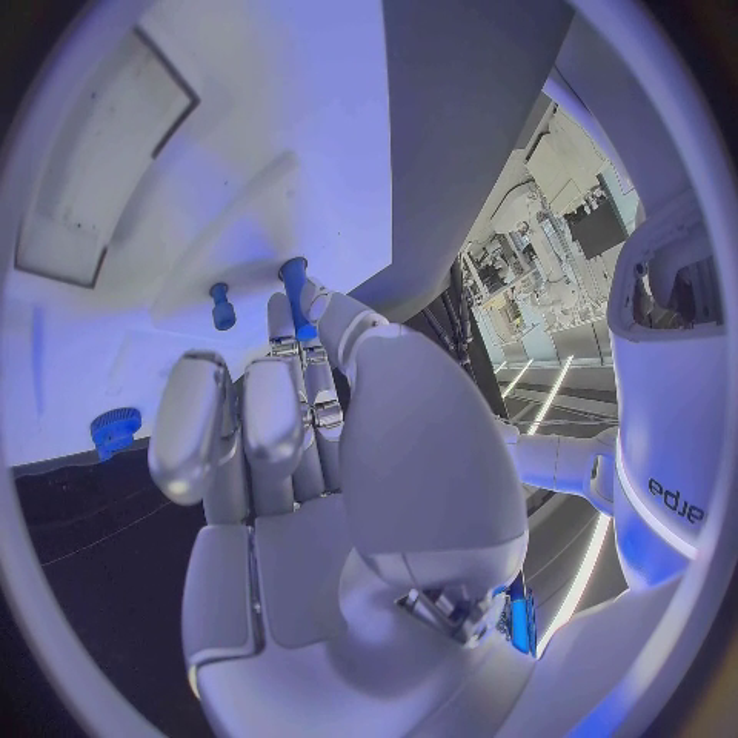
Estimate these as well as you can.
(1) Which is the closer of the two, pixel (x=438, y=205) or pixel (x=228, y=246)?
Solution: Pixel (x=228, y=246).
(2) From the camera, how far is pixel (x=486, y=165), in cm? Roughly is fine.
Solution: 14 cm.
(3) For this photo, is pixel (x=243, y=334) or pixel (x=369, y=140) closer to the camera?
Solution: Pixel (x=369, y=140).
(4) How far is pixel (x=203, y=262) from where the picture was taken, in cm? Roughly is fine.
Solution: 8 cm.
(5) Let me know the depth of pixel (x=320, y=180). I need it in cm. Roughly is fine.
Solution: 9 cm.
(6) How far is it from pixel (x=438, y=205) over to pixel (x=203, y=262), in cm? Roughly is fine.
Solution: 19 cm.
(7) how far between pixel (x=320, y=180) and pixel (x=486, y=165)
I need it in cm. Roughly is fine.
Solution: 17 cm.
